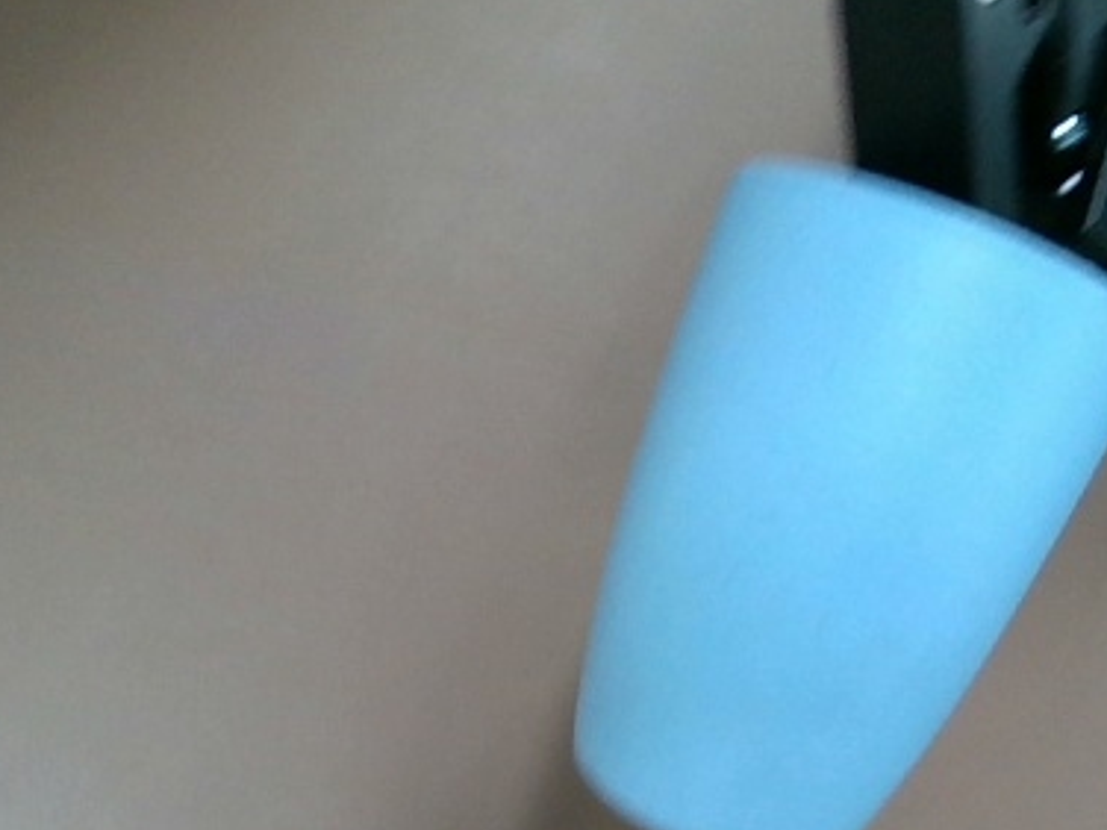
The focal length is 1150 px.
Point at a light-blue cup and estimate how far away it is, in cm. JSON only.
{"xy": [899, 384], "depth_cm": 20.0}
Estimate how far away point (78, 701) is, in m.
0.44
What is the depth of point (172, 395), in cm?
48.6
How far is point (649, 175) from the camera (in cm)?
61.4
